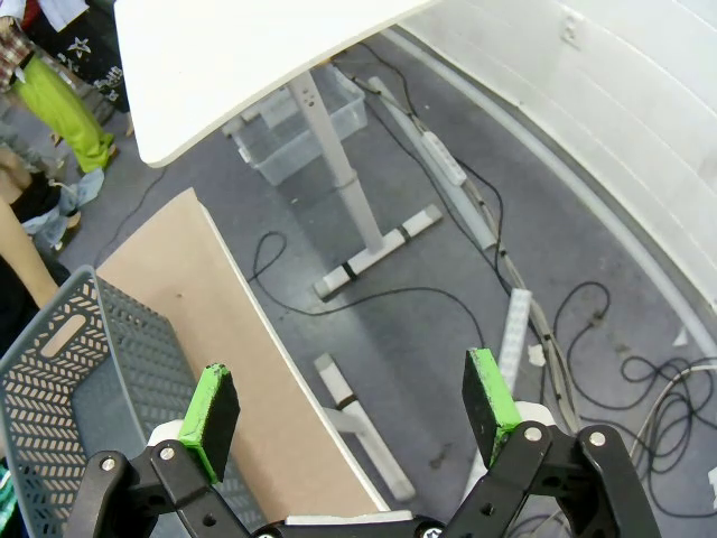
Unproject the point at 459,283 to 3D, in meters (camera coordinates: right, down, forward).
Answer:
(0.328, 0.010, 1.298)

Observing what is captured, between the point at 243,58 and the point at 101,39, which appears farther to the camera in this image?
the point at 101,39

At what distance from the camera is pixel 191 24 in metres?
0.72

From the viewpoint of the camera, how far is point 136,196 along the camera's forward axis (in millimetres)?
1884

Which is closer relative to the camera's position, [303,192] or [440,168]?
[440,168]

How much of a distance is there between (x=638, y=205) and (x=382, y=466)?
1151mm

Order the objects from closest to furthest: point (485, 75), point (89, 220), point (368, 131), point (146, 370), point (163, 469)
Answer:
point (163, 469) → point (146, 370) → point (485, 75) → point (368, 131) → point (89, 220)

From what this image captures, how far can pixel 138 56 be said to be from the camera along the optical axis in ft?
2.42

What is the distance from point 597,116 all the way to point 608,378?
79.5 centimetres

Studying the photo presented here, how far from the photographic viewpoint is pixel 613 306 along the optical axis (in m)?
1.12

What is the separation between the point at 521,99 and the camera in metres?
1.34

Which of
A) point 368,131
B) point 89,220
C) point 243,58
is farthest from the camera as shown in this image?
point 89,220

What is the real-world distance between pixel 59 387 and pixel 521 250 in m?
1.29

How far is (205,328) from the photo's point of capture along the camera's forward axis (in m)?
0.42

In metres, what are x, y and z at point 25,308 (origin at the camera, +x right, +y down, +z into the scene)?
(-0.667, 0.057, 0.619)

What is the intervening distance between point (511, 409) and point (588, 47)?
1.17 m

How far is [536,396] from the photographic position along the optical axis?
1.10 m

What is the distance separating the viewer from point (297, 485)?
333 millimetres

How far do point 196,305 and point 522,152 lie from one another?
1.36 meters

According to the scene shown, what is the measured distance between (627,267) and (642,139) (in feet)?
1.46

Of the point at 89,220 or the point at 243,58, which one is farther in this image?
the point at 89,220

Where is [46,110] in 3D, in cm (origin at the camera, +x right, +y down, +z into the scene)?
(-169.8, -92.2, 160.8)

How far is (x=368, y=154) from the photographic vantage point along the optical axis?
62.26 inches
